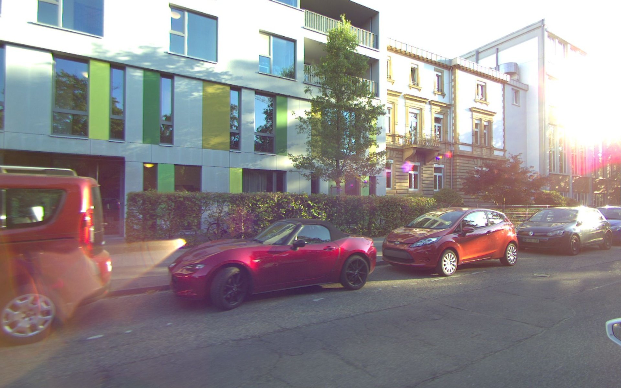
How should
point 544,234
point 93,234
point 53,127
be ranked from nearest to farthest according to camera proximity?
1. point 93,234
2. point 544,234
3. point 53,127

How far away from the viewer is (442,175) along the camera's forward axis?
82.8 feet

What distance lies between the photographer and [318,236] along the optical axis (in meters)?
5.40

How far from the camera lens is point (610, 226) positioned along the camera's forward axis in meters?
12.4

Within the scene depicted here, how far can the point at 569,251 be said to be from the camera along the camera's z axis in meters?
9.60

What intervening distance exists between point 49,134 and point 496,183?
75.0 ft

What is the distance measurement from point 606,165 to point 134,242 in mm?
48853

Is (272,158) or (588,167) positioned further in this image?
(588,167)

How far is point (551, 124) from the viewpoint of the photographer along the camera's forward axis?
101 ft

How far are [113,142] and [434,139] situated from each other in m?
20.0

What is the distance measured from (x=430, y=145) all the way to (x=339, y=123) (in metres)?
11.8

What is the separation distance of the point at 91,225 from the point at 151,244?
229 inches

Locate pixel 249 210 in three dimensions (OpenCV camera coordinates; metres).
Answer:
(-2.32, 0.51, 11.62)

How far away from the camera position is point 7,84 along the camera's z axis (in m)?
11.1

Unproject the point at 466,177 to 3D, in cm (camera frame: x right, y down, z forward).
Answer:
(1037, -122, 2149)

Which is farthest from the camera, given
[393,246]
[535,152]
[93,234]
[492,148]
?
[535,152]

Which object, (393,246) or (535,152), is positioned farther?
(535,152)

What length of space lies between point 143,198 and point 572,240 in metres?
13.4

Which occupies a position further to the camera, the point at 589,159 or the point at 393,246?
the point at 589,159

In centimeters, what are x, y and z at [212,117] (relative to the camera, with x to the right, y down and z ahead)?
(-459, -347, 1460)

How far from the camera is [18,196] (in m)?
4.52

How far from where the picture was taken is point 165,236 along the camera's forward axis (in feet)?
31.8

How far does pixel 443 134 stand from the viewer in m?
25.2
